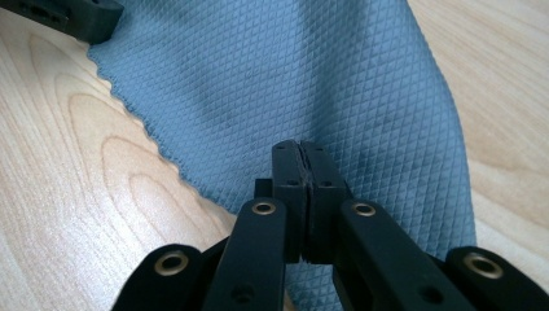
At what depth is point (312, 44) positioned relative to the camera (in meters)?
0.102

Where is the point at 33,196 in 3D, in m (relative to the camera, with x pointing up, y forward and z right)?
(-0.015, 0.107, -0.092)

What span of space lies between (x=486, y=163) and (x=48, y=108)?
0.636ft

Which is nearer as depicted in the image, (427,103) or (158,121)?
(427,103)

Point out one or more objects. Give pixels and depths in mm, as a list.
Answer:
- cloth (279, 78): 104 mm

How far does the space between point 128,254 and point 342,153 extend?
84 millimetres

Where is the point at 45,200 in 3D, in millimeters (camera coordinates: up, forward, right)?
(-17, 107, -87)

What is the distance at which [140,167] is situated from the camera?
4.50 inches

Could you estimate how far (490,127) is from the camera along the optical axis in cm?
13.0

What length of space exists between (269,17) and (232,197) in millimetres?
68

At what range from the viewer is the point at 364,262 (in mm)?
58

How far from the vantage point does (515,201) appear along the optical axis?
115mm

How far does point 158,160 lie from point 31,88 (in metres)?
0.071

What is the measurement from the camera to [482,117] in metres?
0.132

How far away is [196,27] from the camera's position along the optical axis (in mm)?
117

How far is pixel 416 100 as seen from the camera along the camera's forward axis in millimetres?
83

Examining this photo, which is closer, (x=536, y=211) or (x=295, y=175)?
(x=295, y=175)

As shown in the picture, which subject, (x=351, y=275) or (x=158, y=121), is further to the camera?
(x=158, y=121)
